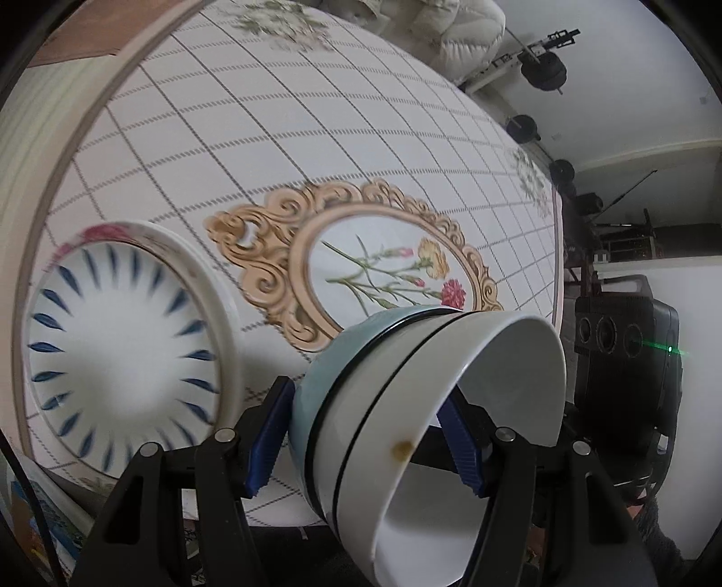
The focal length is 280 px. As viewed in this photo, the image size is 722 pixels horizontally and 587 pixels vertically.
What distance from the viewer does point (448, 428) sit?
9.4 cm

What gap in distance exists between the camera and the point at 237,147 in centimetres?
20.1

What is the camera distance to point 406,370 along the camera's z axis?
0.252ft

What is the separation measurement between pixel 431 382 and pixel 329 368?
0.043 metres

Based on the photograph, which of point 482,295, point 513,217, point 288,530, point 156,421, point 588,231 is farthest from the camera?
point 588,231

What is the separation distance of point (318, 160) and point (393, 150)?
97 mm

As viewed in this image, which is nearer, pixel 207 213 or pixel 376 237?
pixel 207 213

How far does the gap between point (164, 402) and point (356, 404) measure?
0.169 meters

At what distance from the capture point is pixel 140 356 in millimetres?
150

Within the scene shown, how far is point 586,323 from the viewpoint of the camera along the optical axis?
0.139 meters

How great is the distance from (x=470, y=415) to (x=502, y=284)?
0.344 metres

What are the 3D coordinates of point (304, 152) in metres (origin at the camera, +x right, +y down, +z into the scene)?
(-0.056, -0.148, 0.232)

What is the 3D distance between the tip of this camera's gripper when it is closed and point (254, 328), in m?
0.123

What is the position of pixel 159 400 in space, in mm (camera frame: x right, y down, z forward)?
(-151, 69, 155)

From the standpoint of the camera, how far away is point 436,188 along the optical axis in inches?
12.26

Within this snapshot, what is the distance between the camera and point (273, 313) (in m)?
0.221

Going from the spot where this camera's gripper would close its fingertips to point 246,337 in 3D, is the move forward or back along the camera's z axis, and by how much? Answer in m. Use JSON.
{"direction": "forward", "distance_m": 0.080}

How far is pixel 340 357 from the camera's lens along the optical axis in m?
0.100

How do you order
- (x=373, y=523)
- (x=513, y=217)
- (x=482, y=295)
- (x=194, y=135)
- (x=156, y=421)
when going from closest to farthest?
1. (x=373, y=523)
2. (x=156, y=421)
3. (x=194, y=135)
4. (x=482, y=295)
5. (x=513, y=217)

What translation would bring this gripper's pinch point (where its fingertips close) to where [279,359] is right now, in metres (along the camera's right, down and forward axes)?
(-0.070, 0.010, 0.093)

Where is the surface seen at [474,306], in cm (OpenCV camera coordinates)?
(14.4, 0.0, 33.9)

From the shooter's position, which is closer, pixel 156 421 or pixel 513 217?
pixel 156 421

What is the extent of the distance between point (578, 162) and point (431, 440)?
10.454 ft

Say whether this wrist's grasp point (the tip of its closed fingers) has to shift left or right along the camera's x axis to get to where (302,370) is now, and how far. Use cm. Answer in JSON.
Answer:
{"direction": "left", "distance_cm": 5.3}

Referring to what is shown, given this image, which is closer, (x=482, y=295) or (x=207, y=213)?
(x=207, y=213)

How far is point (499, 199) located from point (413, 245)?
0.702 ft

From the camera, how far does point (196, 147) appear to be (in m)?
0.183
